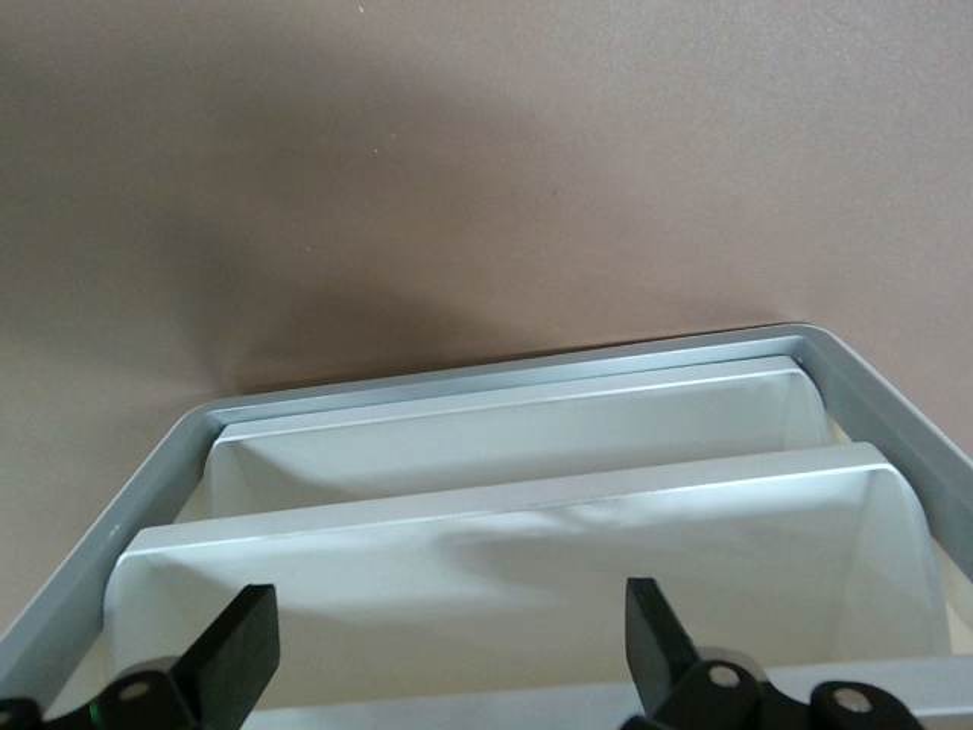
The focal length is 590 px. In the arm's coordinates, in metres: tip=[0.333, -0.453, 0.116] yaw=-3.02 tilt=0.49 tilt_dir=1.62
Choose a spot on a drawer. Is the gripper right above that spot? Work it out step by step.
Drawer: at (517, 542)
Where the gripper would land: (460, 524)
Error right in the picture ≈ 0.017 m
Error up in the picture ≈ -0.007 m
Picture right, in the arm's axes = (cos(yaw), sin(yaw)) = (cos(-3.02), sin(-3.02)) = (-0.993, -0.121)
Picture up, in the arm's axes = (-sin(yaw), cos(yaw)) = (0.121, -0.993)
Move = error right × picture right + error up × picture up = 0.017 × (-0.993, -0.121) + (-0.007) × (0.121, -0.993) = (-0.018, 0.005) m
New position = tip + move = (0.333, -0.453) + (-0.018, 0.005) = (0.315, -0.448) m
Length of the move = √((-0.018)² + 0.005²) = 0.019 m
Lined up (within 0.02 m)? 0.019 < 0.02, so yes
